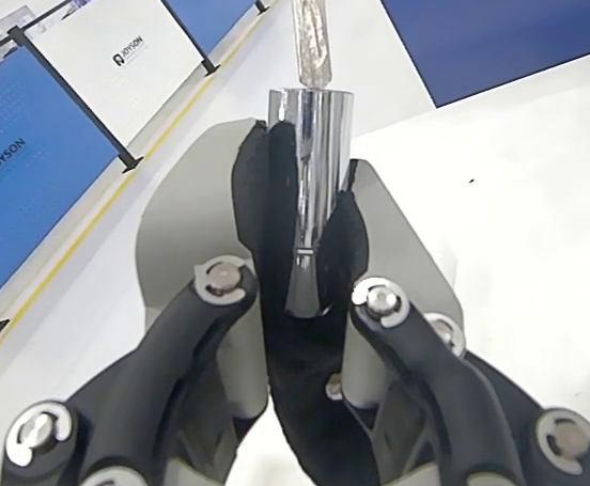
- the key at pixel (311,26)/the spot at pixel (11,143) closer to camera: key at pixel (311,26)
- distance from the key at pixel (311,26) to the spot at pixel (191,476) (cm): 9
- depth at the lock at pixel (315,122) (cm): 11
